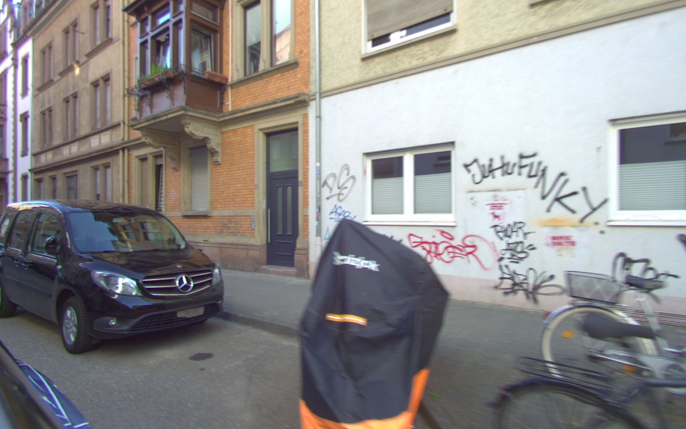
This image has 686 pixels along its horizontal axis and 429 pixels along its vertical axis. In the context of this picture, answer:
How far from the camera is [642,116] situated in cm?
472

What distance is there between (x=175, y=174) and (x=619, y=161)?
1085 cm

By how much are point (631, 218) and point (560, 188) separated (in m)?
0.88

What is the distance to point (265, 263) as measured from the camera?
8868mm

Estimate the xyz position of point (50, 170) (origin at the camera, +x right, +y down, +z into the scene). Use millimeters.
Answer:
(-14593, -2116, 17951)

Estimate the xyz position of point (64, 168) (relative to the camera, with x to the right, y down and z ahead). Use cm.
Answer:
(-1298, -208, 1682)

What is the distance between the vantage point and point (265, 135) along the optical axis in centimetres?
894

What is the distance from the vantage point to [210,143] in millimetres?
9528

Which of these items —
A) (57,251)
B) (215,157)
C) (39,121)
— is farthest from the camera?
(39,121)

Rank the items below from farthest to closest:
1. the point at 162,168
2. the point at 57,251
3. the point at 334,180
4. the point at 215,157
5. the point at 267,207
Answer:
the point at 162,168 > the point at 215,157 > the point at 267,207 > the point at 334,180 > the point at 57,251

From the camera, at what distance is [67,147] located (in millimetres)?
16569

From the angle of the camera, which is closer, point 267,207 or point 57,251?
point 57,251

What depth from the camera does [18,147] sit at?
2147 centimetres

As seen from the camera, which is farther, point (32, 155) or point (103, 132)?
point (32, 155)

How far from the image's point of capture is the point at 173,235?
18.2ft

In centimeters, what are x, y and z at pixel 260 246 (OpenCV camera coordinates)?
(-201, 75, 883)

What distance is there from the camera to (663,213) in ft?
15.1

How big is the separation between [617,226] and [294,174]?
6054mm

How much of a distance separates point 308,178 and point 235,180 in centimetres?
254

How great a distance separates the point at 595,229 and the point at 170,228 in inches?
242

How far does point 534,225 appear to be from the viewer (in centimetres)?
536

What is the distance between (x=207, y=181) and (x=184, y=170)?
98 cm

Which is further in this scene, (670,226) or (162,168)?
(162,168)
